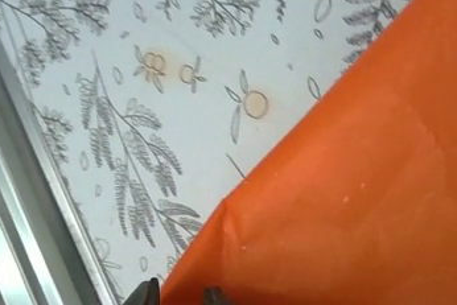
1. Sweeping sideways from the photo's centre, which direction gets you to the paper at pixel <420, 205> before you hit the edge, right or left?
right
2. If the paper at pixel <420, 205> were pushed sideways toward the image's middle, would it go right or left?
left
